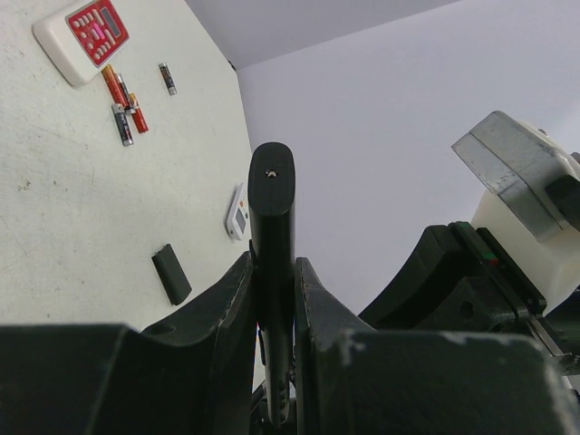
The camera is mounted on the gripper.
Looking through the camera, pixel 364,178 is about 84.7 cm away.
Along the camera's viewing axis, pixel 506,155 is 12.9 cm out.
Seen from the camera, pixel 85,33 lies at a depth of 32.2 cm.
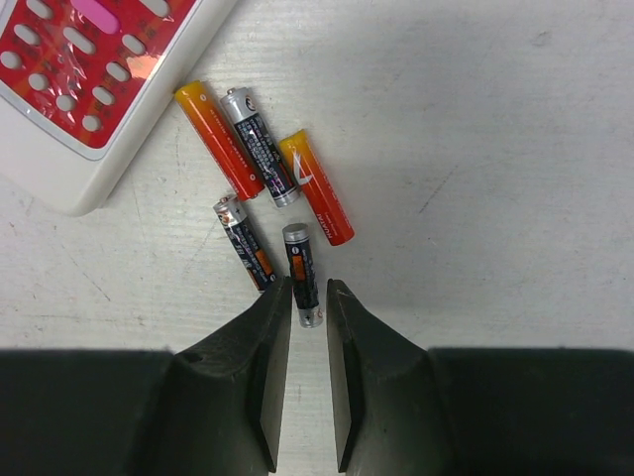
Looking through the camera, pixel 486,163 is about 14.0 cm away.
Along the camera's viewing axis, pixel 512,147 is 13.8 cm out.
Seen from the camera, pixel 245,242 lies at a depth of 14.8 cm.
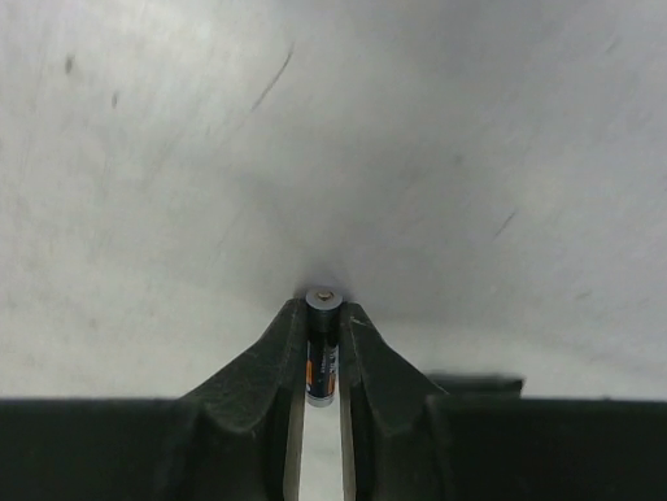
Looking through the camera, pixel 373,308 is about 15.0 cm away.
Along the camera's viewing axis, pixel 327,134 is 11.8 cm out.
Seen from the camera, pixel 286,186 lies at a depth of 12.7 cm.
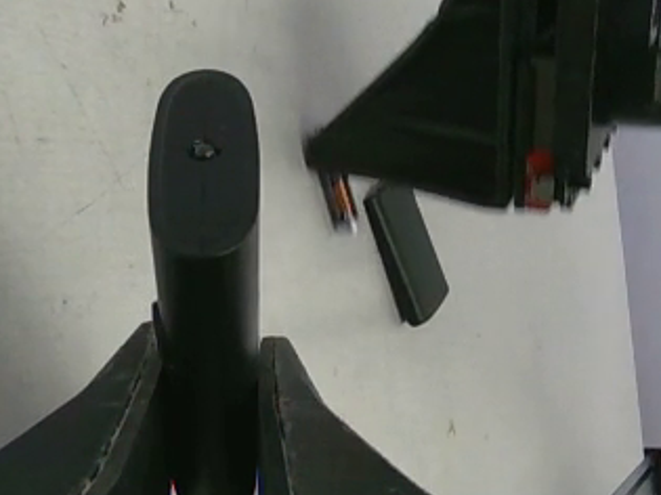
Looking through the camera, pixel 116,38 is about 23.1 cm away.
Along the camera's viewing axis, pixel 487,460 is 44.3 cm out.
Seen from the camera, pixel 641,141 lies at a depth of 78.4 cm.
